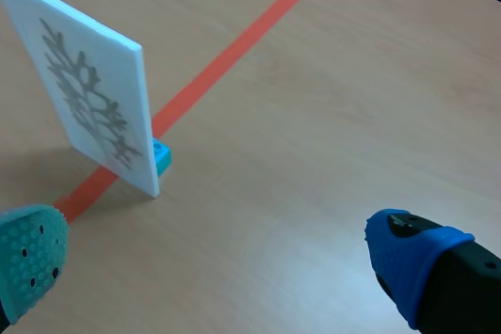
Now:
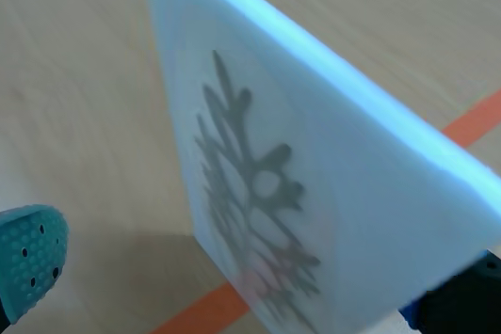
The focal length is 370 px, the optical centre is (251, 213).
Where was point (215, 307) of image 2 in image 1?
[95, 182]
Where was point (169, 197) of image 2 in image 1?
[47, 127]
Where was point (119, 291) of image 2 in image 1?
[29, 188]
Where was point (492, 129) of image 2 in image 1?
[253, 47]
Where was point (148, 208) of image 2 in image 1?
[33, 137]
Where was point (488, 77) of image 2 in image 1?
[249, 13]
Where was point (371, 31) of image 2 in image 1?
out of view
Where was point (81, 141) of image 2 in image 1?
out of view
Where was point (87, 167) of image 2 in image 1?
out of view
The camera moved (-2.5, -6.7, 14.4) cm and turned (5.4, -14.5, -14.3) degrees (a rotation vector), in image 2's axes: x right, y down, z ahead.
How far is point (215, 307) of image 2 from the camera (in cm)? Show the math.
Match in image 1: (95, 182)
Lens distortion: small
Corrected for the turn = (95, 182) rotated by (-5.4, 14.5, 14.3) degrees = (204, 194)
Shift in y = 194 - 307 = -113 px
Pixels from centre = 194 - 213 = -19 px
Depth = (focal length · move down - pixels from centre · move ahead) / shift = (370 · (-6.7) - (-19) · 14.4) / (-113) = (-2479 - (-273.6)) / (-113) = -2205.4 / (-113) = 19.5 cm
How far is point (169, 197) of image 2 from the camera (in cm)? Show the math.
Match in image 1: (47, 127)
Lens distortion: small
Corrected for the turn = (47, 127) rotated by (-5.4, 14.5, 14.3) degrees = (178, 137)
Shift in y = 137 - 197 = -60 px
Pixels from centre = 137 - 213 = -76 px
Depth = (focal length · move down - pixels from centre · move ahead) / shift = (370 · (-6.7) - (-76) · 14.4) / (-60) = (-2479 - (-1094.4)) / (-60) = -1384.6 / (-60) = 23.1 cm
